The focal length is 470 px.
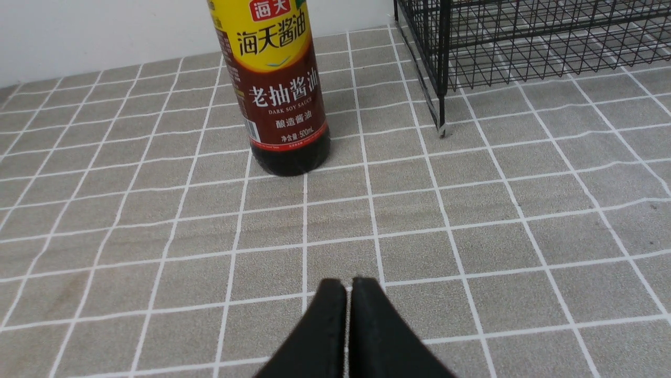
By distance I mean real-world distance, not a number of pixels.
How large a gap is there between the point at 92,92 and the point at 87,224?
8.73 inches

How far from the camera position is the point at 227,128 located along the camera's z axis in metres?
0.436

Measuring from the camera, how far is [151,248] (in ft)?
1.096

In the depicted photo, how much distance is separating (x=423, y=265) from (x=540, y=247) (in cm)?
7.2

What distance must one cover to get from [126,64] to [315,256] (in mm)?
395

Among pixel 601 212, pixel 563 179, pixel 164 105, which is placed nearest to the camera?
pixel 601 212

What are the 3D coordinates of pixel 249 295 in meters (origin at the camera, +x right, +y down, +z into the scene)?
(-0.055, 0.062, 0.294)

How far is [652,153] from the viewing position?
341 millimetres

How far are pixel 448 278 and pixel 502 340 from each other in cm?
4.7

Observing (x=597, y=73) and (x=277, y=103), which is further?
(x=597, y=73)

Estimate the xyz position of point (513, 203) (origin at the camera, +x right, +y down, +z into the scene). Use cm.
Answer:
(11.9, 0.6, 32.2)

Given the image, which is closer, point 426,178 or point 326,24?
point 426,178

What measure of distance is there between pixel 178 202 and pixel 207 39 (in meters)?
0.262

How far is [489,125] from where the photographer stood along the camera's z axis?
15.31 inches

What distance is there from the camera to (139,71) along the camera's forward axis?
544mm

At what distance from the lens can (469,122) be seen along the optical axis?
15.59 inches

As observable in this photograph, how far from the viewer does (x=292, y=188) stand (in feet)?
1.192

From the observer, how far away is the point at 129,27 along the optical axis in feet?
1.751

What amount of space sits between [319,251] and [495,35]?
1.005 ft

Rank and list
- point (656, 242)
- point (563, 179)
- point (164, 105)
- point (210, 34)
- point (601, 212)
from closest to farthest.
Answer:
point (656, 242) → point (601, 212) → point (563, 179) → point (164, 105) → point (210, 34)

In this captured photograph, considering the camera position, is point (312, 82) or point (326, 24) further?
point (326, 24)

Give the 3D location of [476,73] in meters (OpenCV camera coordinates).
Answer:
(0.132, -0.115, 0.450)

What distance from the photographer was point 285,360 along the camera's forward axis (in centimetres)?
7.9
